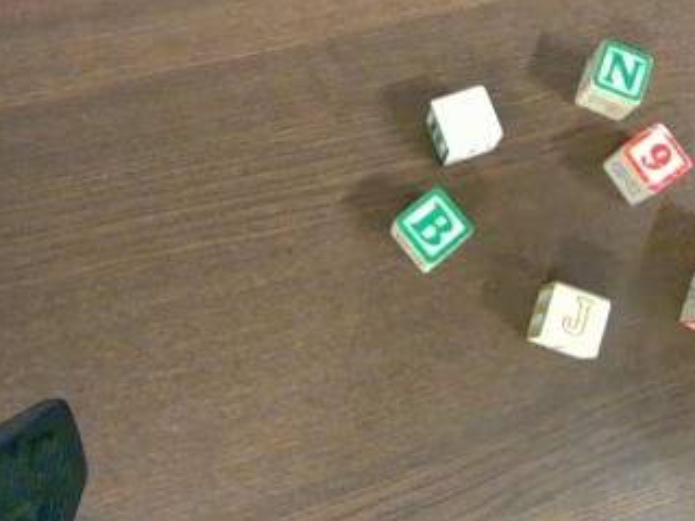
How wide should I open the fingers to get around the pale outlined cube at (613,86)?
approximately 3 centimetres
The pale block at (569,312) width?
approximately 4 centimetres
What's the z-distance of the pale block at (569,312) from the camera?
approximately 36 centimetres
